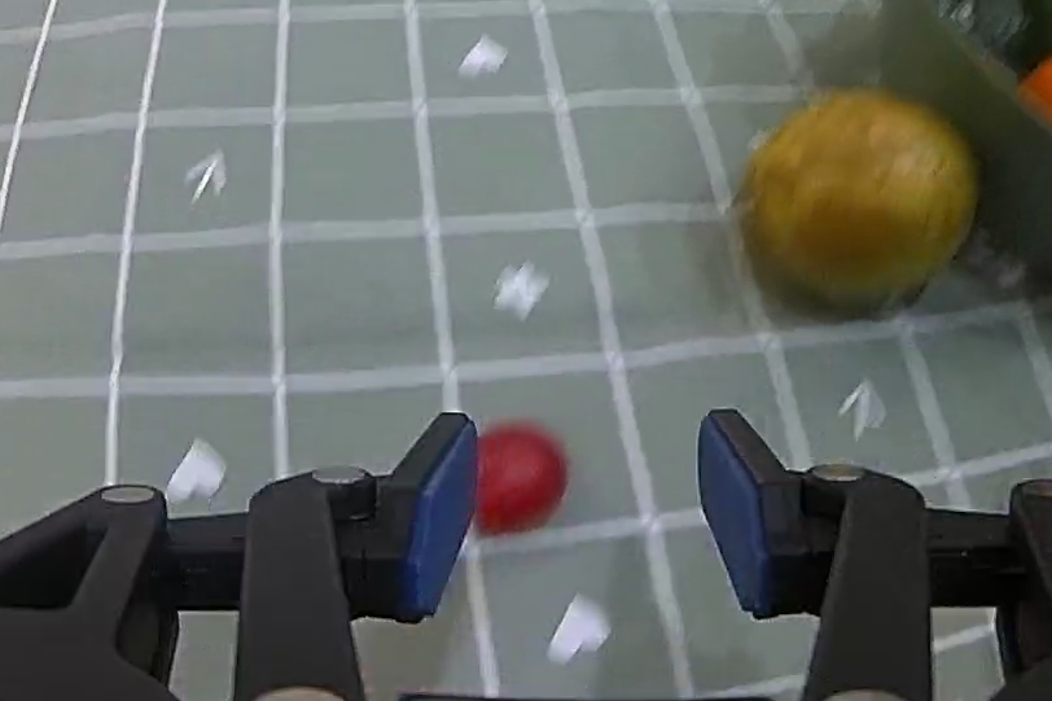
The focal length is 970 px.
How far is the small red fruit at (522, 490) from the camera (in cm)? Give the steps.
True size ≈ 2.8 cm
Opposite edges: (520, 531), (526, 421)
Apparent size = √((526 - 520)² + (531 - 421)²) = 110 px
Depth = focal length × true size / apparent size = 970 × 2.8 / 110 = 24.7 cm
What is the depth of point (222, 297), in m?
0.272
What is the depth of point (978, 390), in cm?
29.1
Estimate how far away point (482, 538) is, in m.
0.243
